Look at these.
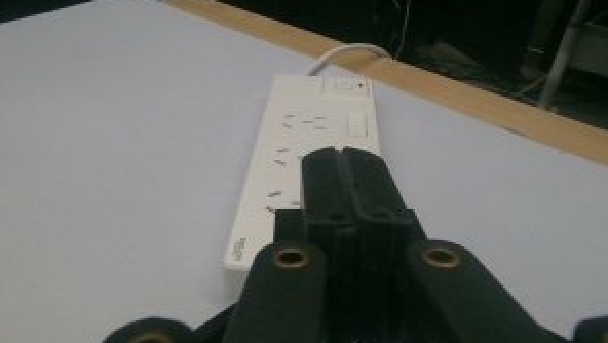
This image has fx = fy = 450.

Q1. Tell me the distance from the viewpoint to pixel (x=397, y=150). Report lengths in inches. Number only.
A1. 13.5

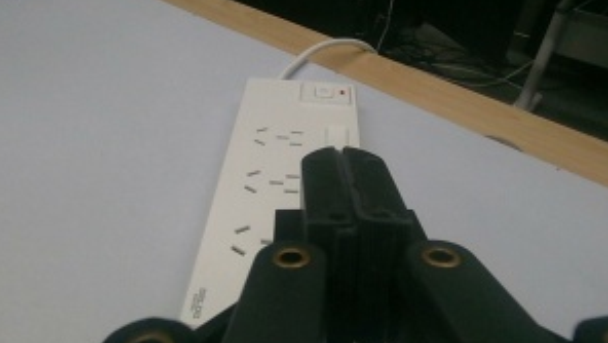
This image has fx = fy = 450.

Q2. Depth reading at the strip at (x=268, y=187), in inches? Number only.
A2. 10.0

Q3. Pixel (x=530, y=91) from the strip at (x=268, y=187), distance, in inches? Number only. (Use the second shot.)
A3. 62.0

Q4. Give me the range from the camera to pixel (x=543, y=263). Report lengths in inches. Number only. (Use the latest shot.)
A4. 10.1

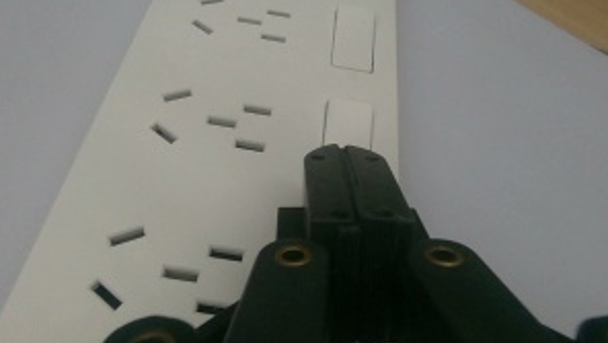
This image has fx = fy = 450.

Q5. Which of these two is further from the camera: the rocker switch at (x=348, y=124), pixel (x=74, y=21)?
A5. pixel (x=74, y=21)

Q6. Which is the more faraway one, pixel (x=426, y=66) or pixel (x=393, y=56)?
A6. pixel (x=426, y=66)

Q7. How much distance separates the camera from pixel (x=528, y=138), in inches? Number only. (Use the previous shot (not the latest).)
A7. 15.2

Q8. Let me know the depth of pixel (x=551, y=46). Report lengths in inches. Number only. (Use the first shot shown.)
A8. 71.9

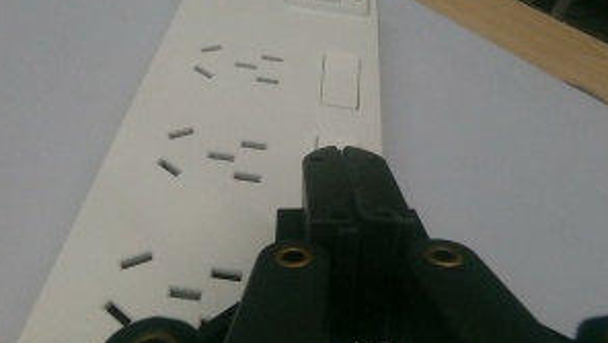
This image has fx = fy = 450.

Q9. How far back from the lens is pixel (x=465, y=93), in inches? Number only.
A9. 8.2

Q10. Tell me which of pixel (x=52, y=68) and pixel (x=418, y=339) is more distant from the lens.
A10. pixel (x=52, y=68)

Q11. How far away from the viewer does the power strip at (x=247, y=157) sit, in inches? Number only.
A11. 5.4

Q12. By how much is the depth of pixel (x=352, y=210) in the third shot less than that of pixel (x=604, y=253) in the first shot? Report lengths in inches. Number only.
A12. 7.4

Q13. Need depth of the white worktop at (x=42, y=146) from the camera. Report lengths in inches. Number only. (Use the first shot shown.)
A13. 12.9

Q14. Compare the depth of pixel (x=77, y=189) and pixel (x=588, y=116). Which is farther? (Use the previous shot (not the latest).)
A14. pixel (x=588, y=116)

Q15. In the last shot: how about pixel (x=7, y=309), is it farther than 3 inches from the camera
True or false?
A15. True.

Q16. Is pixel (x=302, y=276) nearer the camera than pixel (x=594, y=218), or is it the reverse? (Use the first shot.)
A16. pixel (x=302, y=276)

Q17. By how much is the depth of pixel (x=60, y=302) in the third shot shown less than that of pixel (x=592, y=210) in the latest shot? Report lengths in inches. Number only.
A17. 3.2

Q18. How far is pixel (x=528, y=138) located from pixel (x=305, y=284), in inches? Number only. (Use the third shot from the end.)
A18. 14.8

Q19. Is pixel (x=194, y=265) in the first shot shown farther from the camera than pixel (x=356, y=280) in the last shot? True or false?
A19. True.

